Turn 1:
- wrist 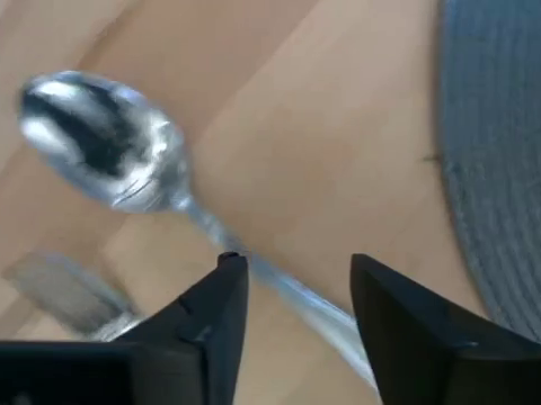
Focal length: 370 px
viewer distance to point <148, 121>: 13 centimeters
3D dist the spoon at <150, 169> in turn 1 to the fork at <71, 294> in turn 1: 6 centimeters
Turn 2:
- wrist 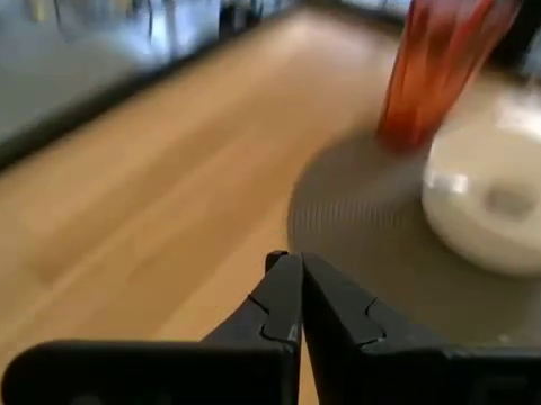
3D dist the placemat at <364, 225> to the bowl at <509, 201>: 17 centimeters
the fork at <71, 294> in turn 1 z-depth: 14 centimeters
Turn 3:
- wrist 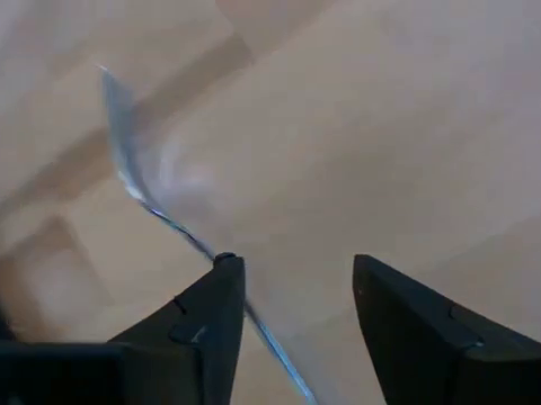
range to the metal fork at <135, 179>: 15 centimeters
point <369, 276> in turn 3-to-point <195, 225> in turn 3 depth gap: 6 centimeters
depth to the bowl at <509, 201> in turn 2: 39 centimeters
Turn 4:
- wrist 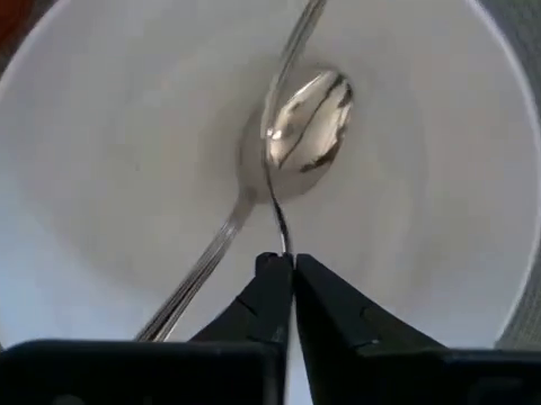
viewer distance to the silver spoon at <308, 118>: 15 centimeters
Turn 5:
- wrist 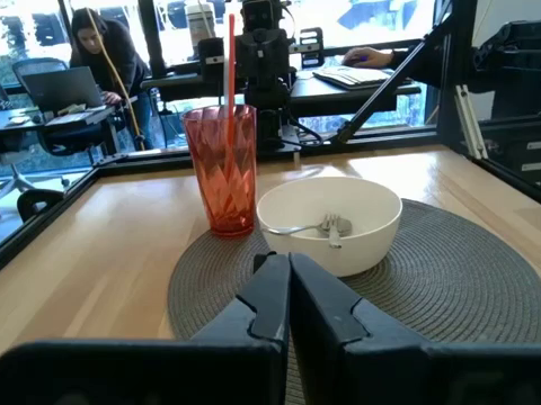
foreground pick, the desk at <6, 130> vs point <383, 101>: Point <383, 101>
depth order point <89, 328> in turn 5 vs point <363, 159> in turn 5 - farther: Point <363, 159> in turn 5
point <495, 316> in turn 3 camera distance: 13 centimeters
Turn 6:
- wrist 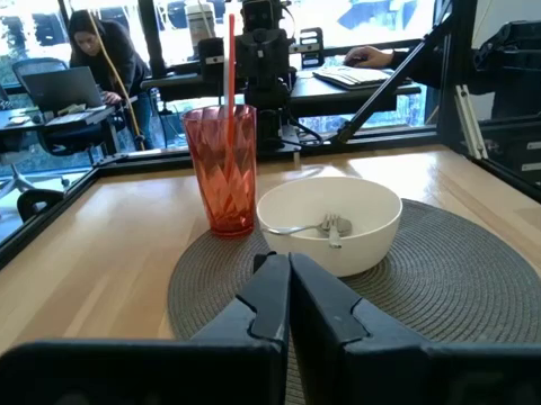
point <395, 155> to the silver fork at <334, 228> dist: 35 centimeters
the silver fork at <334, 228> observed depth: 46 centimeters
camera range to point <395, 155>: 73 centimeters
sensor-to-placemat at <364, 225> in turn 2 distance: 35 centimeters
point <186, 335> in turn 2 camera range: 26 centimeters
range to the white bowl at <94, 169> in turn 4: 14 centimeters
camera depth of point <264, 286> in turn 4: 8 centimeters
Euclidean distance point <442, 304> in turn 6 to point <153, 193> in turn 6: 50 centimeters
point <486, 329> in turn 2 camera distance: 29 centimeters
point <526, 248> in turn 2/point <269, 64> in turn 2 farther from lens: Point <269, 64> in turn 2
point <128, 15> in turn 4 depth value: 13 centimeters
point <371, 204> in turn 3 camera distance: 13 centimeters
